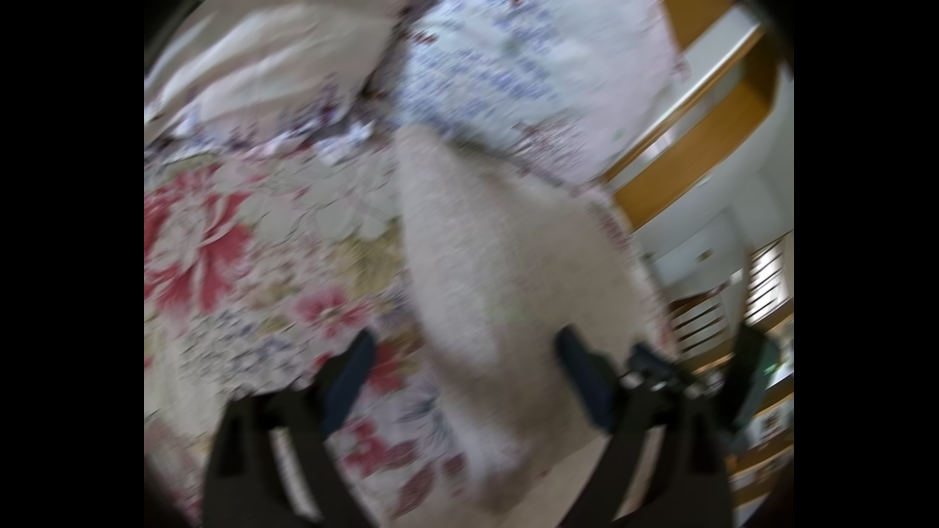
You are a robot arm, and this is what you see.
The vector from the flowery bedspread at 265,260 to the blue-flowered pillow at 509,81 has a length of 0.250 m.
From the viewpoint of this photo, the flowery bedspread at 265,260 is 0.107 m away.
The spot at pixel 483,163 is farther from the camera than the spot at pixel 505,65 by 0.095 m.
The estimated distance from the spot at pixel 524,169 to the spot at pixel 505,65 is 0.166 m.
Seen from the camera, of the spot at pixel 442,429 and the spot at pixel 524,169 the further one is the spot at pixel 524,169.
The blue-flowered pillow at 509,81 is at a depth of 0.193 m.
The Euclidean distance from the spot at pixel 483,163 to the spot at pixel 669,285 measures 4.733 m.
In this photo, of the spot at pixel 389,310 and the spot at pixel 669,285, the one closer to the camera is the spot at pixel 389,310.
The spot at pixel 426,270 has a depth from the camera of 0.128 m.
